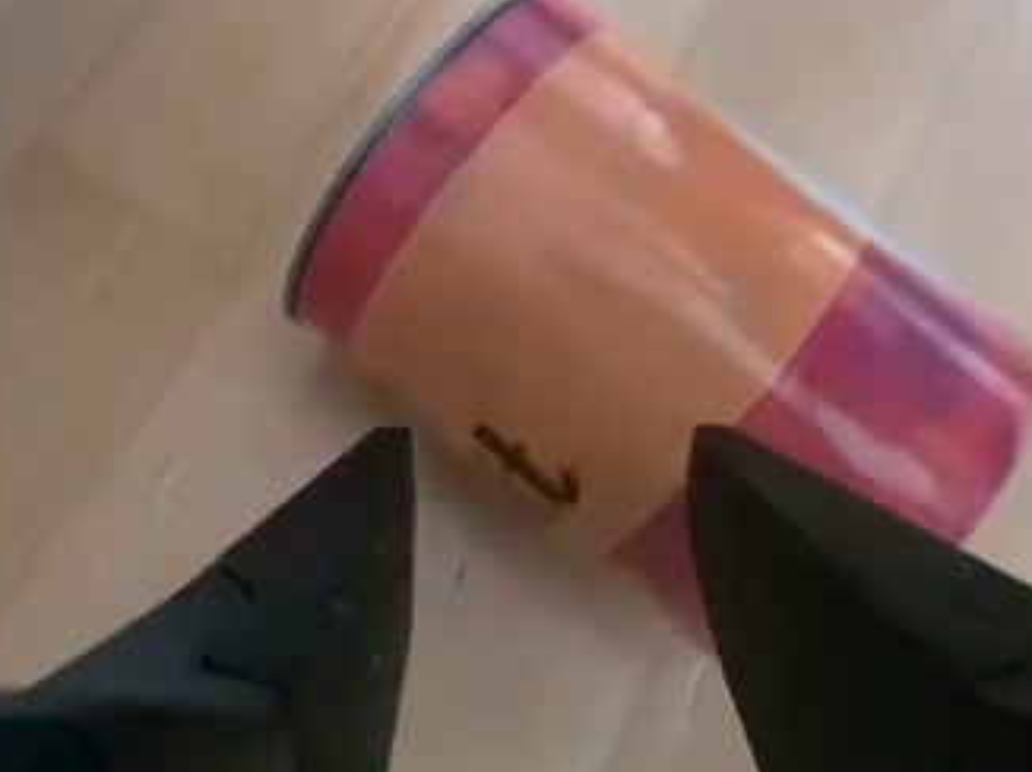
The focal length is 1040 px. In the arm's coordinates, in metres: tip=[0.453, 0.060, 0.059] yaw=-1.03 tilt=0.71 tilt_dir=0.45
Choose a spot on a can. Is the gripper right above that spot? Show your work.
Can: at (675, 330)
Spot straight below the gripper: (497, 563)
Error right in the image: about 0.015 m
Error up in the image: about 0.020 m
Image right, in the arm's axes = (cos(yaw), sin(yaw)) = (cos(-1.03), sin(-1.03)) = (0.515, -0.857)
Image up, in the arm's axes = (-sin(yaw), cos(yaw)) = (0.857, 0.515)
Move = error right * image right + error up * image up = 0.015 * (0.515, -0.857) + 0.020 * (0.857, 0.515) = (0.025, -0.003) m
Goal = tip + move = (0.453, 0.060) + (0.025, -0.003) = (0.478, 0.057) m
Distance to move = sqrt(0.025^2 + (-0.003)^2) = 0.025 m
Lined up (within 0.02 m)? 0.025 >= 0.02, so no
